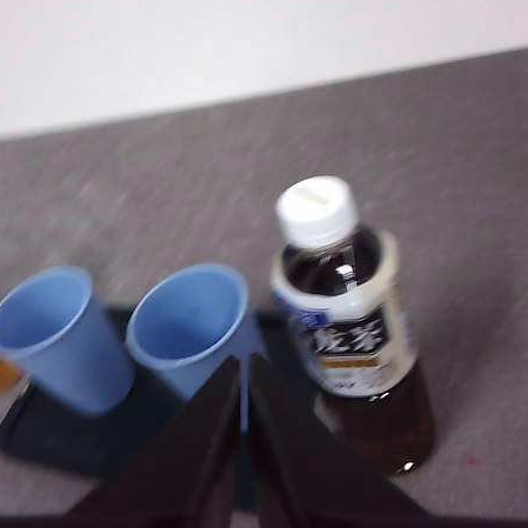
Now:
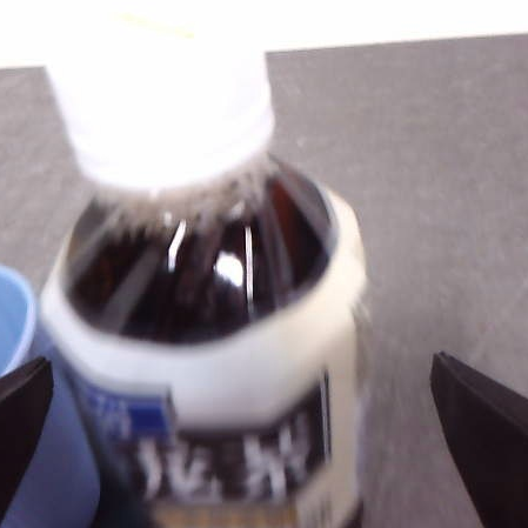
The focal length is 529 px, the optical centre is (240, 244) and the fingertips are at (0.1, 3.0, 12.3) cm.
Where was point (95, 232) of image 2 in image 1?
[293, 258]
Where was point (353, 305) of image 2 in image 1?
[392, 277]
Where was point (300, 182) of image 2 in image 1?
[368, 234]
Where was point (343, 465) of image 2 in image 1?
[396, 340]
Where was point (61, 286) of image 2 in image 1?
[283, 277]
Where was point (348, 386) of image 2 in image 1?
[394, 307]
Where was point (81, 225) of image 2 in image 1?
[285, 255]
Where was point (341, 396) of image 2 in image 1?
[392, 311]
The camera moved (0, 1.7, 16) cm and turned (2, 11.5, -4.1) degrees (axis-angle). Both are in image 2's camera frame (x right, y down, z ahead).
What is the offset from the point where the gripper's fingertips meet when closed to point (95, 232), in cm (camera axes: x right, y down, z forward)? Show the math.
Match in image 1: (293, 258)
Lens distortion: small
Corrected for the turn = (293, 258) rotated by (-2, -11.5, 4.1) degrees = (185, 277)
Parallax in x = 185 - 95 = 90 px
Pixels from centre = 185 - 240 = -55 px
Depth = (focal length × move right - pixels from centre × move ahead) / parallax = (529 × 0 - (-55) × 16) / 90 = (0 - (-880)) / 90 = 880 / 90 = 9.8 cm
Right of the camera = (x - centre x) × depth / focal length = (95 - 240) × 9.8 / 529 = -2.7 cm
Down from the camera = (y - centre y) × depth / focal length = (232 - 244) × 9.8 / 529 = -0.2 cm
From the fingertips = (right, down, depth) - fingertips = (-2.7, -0.2, 9.8) - (0.1, 3.0, 12.3) = (-2.8, -3.2, -2.5) cm
Is that point where the fingertips would close? no
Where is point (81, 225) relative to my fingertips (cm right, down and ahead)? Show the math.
Match in image 1: (285, 255)
Lens distortion: small
Corrected for the turn = (285, 255) rotated by (-2, -11.5, 4.1) degrees = (177, 273)
Parallax in x = 177 - 81 = 96 px
Pixels from centre = 177 - 240 = -63 px
Depth = (focal length × move right - pixels from centre × move ahead) / parallax = (529 × 0 - (-63) × 16) / 96 = (0 - (-1008)) / 96 = 1008 / 96 = 10.5 cm
Right of the camera = (x - centre x) × depth / focal length = (81 - 240) × 10.5 / 529 = -3.2 cm
Down from the camera = (y - centre y) × depth / focal length = (225 - 244) × 10.5 / 529 = -0.4 cm
From the fingertips = (right, down, depth) - fingertips = (-3.2, -0.4, 10.5) - (0.1, 3.0, 12.3) = (-3.3, -3.4, -1.8) cm
Is that point where the fingertips would close? no
